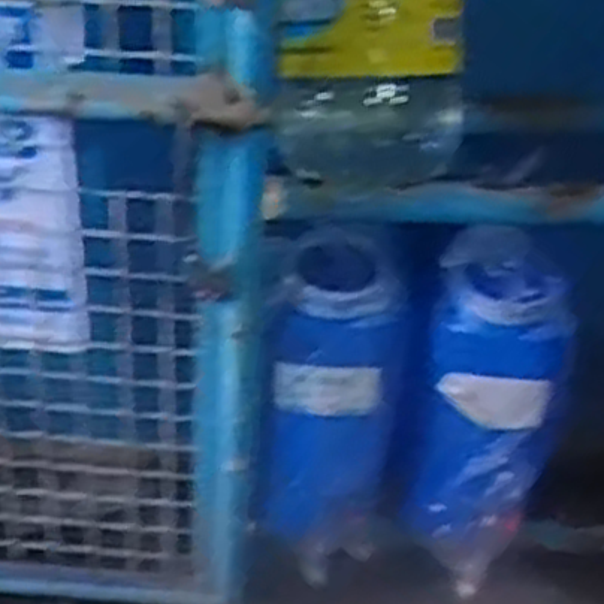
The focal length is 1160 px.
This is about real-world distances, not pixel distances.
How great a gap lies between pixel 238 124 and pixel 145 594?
0.82 metres

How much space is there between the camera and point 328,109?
4.157 feet

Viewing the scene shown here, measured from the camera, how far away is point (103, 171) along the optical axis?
1.20 meters

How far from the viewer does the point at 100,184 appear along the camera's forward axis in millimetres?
1209

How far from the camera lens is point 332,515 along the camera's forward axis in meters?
1.54

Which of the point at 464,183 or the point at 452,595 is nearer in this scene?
the point at 464,183

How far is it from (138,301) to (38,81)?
0.968ft

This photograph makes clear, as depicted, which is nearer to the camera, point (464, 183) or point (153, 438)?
point (464, 183)

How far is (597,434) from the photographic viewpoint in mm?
1681

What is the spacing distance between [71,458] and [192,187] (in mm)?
488

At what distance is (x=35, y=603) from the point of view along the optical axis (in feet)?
5.44

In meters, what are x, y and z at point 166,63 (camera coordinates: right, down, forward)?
(-0.130, -0.228, 1.102)

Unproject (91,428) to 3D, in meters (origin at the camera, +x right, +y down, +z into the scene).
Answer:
(-0.268, 0.161, 1.456)

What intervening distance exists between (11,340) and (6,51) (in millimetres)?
393

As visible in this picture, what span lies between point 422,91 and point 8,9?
451mm

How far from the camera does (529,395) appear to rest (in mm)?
1392

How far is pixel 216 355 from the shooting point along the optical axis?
1356 millimetres

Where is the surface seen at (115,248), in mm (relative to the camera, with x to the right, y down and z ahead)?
(-207, -59, 1270)

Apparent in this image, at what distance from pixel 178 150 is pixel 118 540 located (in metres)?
0.66

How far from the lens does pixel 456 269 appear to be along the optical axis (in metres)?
1.39

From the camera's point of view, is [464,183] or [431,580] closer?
[464,183]
